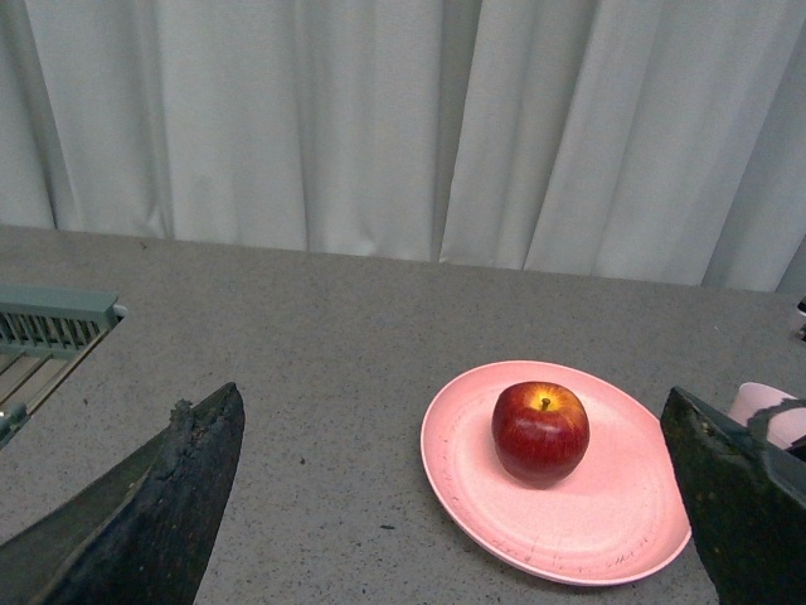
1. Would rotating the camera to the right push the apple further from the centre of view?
No.
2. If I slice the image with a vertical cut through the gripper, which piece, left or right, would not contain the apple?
Left.
